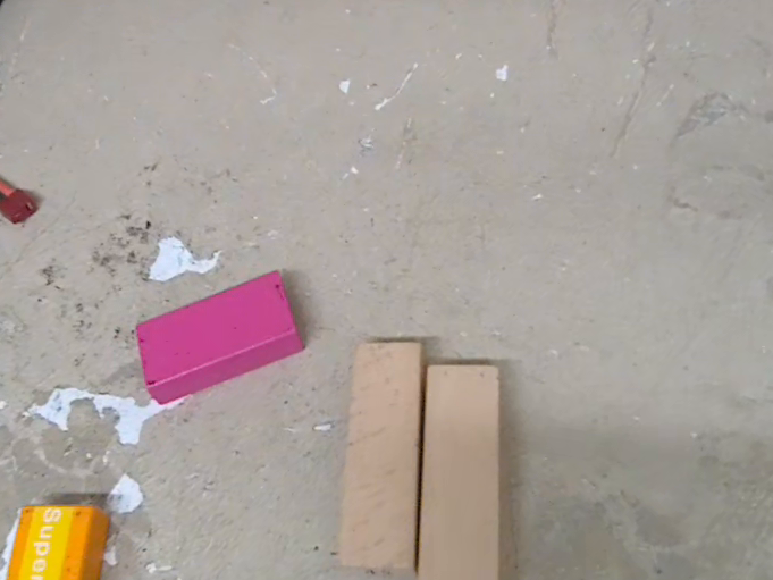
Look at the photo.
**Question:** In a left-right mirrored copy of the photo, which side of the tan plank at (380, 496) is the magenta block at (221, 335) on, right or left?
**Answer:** Right

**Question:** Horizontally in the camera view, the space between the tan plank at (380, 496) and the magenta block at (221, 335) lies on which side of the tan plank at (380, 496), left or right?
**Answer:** Left

